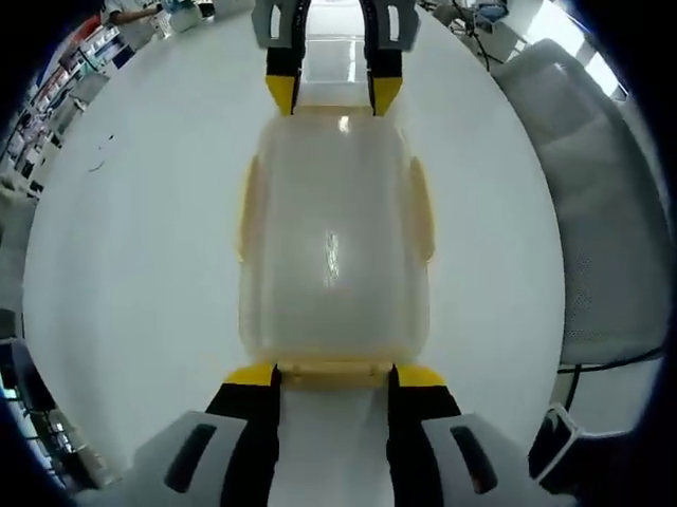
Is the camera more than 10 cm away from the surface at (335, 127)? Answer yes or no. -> yes
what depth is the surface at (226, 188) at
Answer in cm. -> about 14.4 cm
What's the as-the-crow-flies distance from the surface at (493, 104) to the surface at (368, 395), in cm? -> about 34.2 cm
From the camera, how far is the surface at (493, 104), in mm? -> about 177 mm
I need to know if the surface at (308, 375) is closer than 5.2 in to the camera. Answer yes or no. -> yes
